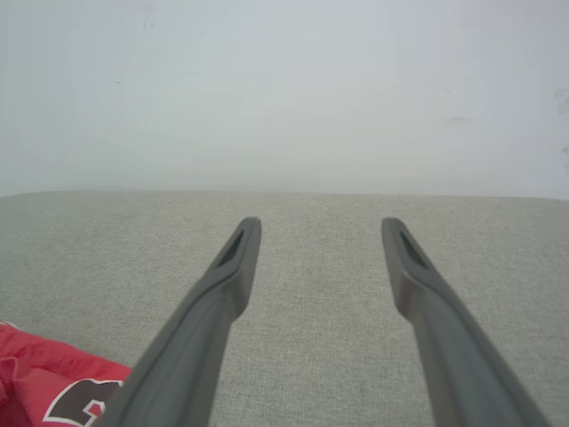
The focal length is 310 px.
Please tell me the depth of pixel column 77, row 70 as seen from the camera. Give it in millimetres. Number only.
646

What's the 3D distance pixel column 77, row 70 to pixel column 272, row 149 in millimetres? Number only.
427

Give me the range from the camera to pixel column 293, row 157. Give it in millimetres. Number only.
615

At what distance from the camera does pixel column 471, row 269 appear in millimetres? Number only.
288

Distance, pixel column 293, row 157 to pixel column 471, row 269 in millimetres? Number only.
405

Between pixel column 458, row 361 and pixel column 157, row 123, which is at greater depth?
pixel column 157, row 123

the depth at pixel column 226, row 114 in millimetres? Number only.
607

